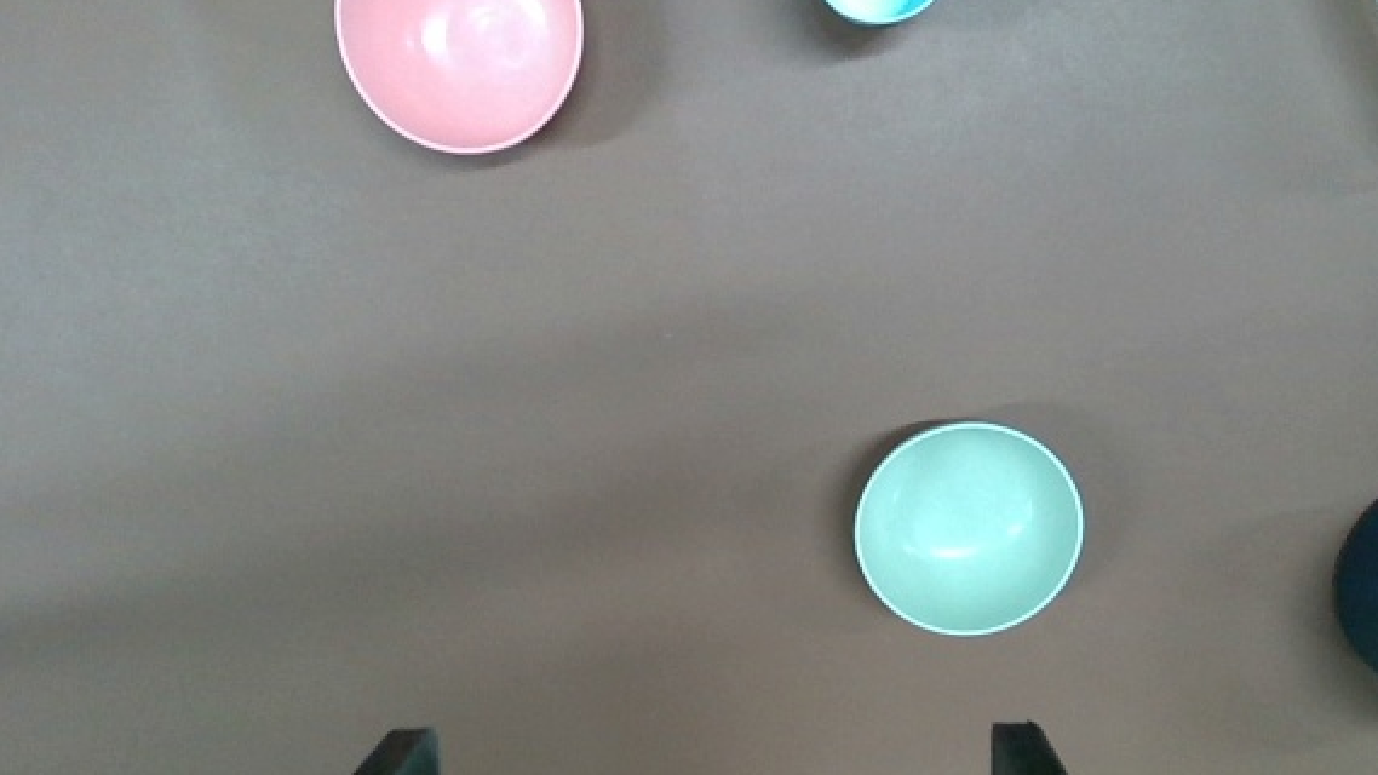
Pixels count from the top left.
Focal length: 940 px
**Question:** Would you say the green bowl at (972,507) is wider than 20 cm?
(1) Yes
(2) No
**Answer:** 2

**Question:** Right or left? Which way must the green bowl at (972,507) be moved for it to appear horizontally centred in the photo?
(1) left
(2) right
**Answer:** 1

